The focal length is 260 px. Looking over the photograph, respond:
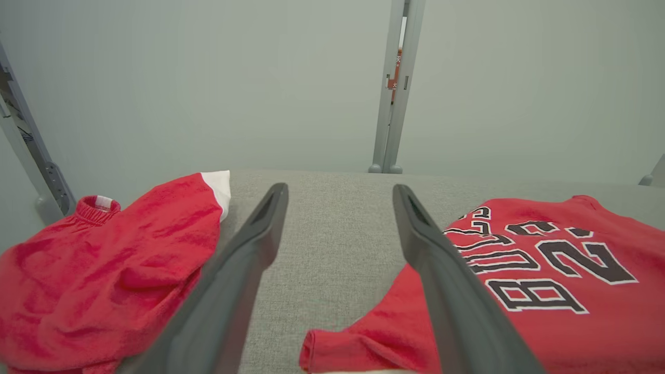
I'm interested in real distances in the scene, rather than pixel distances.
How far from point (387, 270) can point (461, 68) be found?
0.616m

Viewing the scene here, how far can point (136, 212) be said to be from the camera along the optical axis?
260 millimetres

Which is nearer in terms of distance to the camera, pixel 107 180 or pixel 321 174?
pixel 321 174

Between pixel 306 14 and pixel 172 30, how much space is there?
12.67 inches

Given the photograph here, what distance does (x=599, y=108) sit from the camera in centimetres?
70.3

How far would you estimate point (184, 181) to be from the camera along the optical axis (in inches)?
11.37

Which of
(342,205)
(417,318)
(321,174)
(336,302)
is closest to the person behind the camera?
(417,318)

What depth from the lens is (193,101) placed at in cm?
66.7

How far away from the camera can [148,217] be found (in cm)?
24.4

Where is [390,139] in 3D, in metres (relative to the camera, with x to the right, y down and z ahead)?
(0.175, -0.114, 0.740)

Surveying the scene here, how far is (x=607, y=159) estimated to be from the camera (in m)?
0.783

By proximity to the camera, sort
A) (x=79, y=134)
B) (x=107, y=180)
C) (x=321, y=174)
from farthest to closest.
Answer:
(x=107, y=180) → (x=79, y=134) → (x=321, y=174)

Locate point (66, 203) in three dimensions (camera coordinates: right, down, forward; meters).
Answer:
(-0.822, 0.078, 0.752)

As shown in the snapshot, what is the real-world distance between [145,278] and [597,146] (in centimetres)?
115.1

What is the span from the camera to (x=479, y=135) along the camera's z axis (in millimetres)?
735

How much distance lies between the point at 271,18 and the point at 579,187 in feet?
2.369

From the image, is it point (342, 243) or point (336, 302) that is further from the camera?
point (342, 243)

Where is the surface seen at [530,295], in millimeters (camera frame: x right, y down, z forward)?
(151, 89, 186)

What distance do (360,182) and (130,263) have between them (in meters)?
0.307

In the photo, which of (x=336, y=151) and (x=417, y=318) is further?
(x=336, y=151)

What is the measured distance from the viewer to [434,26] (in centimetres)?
60.3

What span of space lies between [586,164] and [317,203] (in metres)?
0.959

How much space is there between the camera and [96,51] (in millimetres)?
599
